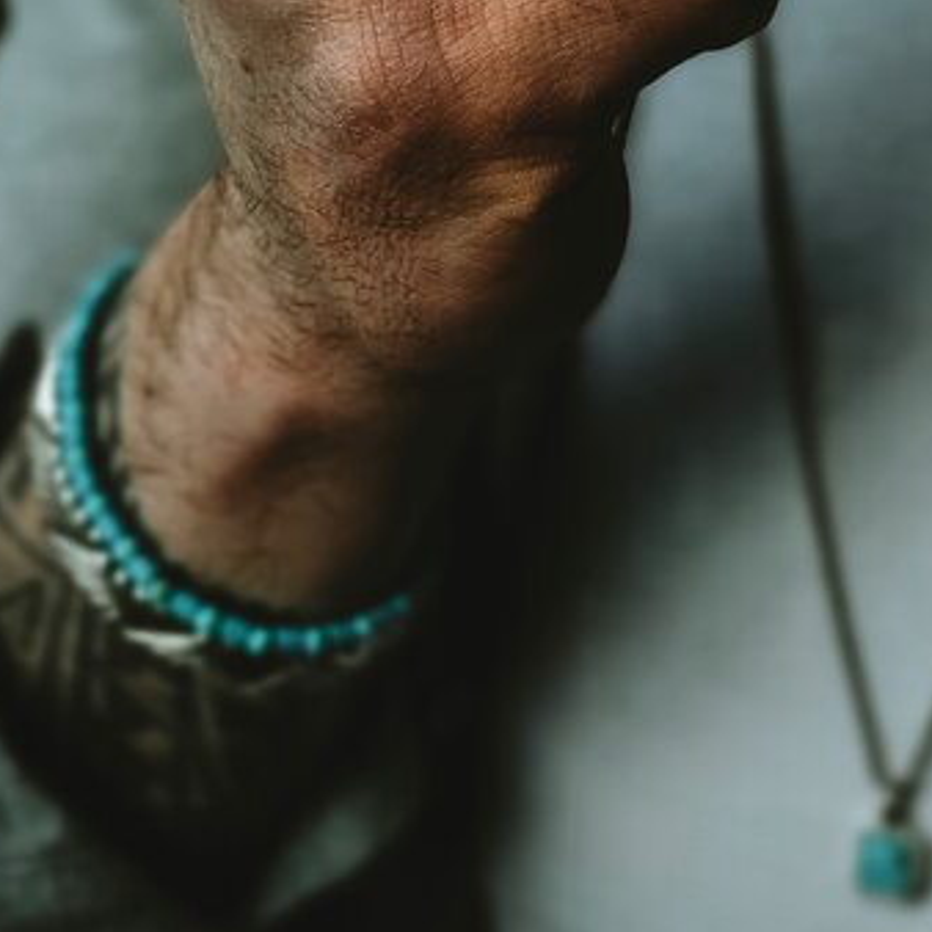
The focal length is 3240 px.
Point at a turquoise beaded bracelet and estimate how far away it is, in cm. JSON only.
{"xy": [144, 555], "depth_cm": 47.1}
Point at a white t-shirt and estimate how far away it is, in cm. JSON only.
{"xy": [696, 566], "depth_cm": 51.9}
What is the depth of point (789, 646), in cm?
51.2
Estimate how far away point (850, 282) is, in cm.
52.1
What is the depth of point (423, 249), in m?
0.41
